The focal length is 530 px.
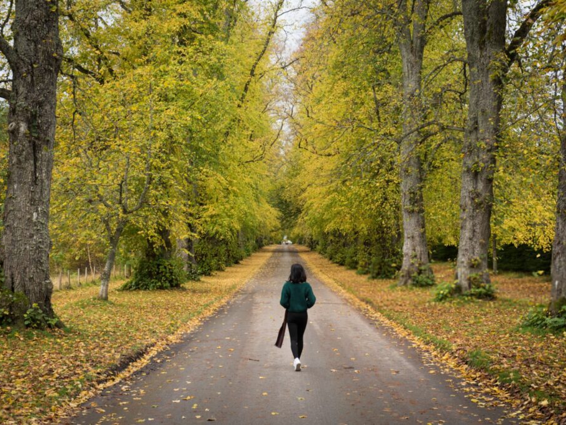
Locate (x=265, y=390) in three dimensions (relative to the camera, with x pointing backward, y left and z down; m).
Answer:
(-6.79, 0.22, 2.26)

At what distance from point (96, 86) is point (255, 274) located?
18.9 m

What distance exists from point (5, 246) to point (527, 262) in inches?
1002

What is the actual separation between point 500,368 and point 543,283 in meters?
18.9

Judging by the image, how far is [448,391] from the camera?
6804 mm

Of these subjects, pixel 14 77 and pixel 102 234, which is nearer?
pixel 14 77

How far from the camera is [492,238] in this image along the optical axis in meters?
24.9

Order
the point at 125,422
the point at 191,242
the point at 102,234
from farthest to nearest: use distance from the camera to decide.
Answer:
the point at 191,242 > the point at 102,234 > the point at 125,422

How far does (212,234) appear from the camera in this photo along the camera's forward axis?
29.5m

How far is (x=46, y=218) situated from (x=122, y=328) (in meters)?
3.01

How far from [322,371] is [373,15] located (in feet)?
45.2

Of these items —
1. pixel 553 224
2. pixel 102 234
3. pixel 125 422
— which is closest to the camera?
pixel 125 422

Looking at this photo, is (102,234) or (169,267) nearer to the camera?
(102,234)

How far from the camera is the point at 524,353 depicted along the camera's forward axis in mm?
8434

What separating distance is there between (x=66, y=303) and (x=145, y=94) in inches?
281

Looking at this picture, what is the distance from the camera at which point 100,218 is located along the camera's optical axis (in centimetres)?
1697

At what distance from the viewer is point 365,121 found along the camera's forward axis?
75.3 ft

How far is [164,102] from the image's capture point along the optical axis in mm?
18463

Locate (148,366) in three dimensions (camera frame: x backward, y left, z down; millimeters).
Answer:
(-8403, 2118, 2431)

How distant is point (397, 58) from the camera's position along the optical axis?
23.2 meters

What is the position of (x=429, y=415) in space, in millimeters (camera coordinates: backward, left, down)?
(-5715, -1563, 2174)

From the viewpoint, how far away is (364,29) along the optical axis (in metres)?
19.8

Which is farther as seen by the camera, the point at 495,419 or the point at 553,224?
the point at 553,224
